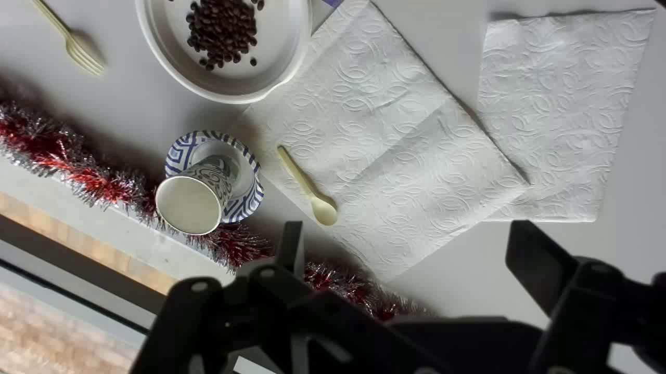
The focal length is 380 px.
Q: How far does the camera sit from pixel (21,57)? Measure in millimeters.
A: Close to 552 millimeters.
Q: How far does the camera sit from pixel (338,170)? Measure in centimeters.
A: I'd estimate 56.5 centimeters.
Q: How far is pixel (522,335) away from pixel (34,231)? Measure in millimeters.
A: I'd say 926 millimeters.
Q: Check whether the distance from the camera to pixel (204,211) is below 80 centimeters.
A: Yep
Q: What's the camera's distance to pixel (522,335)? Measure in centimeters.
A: Looks like 9.1 centimeters.
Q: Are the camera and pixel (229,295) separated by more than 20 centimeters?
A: Nope
